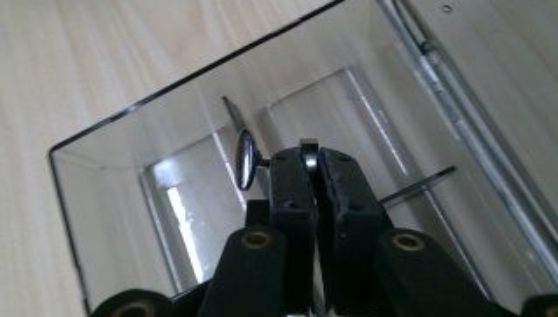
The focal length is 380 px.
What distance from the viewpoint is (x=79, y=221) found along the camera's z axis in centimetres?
12.7

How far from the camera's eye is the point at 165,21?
18.8 cm

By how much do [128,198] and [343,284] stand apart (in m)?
0.120

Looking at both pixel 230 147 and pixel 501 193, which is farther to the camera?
pixel 230 147

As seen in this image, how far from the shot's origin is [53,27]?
0.201 meters

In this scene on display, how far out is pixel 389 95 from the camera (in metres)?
0.156

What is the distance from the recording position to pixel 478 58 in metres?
0.153

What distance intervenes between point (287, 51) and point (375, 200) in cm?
7.6

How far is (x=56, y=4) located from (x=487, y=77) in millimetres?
219

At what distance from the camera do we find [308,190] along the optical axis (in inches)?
3.32

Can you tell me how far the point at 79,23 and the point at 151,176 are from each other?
99mm

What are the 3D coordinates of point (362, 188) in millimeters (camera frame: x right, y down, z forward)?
(18, 6, 82)

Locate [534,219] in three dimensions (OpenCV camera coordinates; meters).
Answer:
(0.065, 0.015, 0.097)

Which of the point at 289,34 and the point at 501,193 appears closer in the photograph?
the point at 501,193

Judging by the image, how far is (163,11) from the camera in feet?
0.621

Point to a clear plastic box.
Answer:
(112, 151)

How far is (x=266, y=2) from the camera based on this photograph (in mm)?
179
